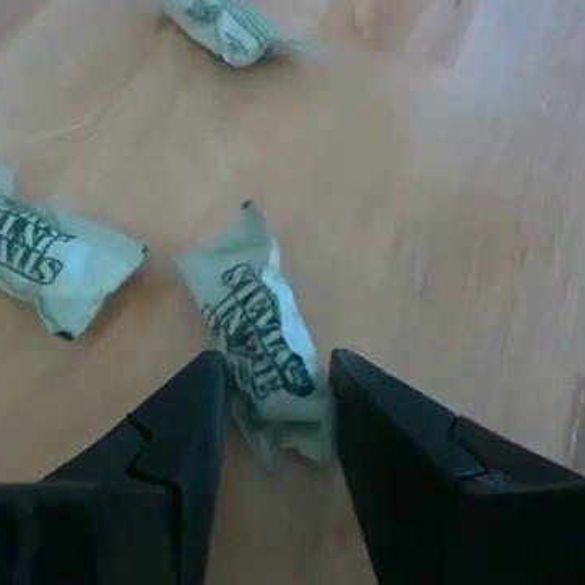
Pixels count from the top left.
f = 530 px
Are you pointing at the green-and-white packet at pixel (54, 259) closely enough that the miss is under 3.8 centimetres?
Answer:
no
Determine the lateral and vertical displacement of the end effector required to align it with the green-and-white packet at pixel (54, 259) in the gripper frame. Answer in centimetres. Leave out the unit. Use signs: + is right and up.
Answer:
(-5.1, 2.1)
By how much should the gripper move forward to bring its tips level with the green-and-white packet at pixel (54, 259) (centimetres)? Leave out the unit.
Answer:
1.5
